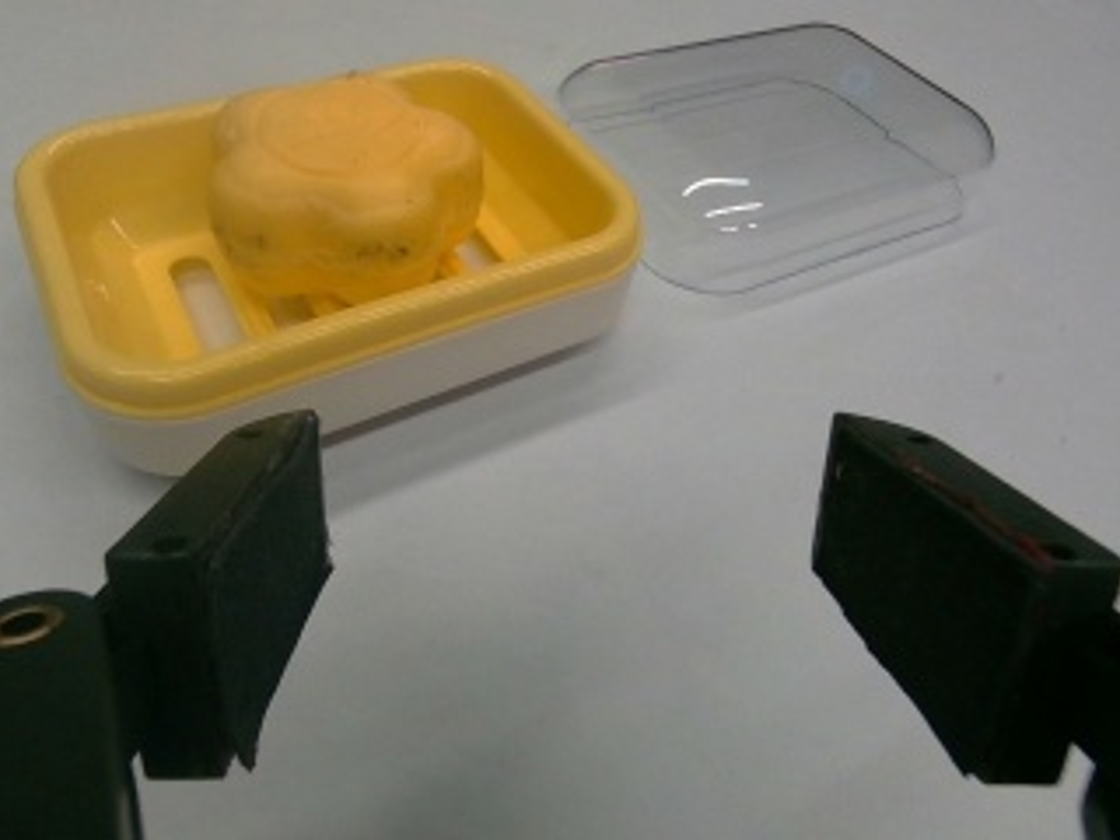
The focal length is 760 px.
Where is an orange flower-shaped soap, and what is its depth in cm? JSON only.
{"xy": [344, 187], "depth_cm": 15.8}
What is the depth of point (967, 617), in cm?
7.3
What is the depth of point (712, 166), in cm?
25.6
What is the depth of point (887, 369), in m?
0.203
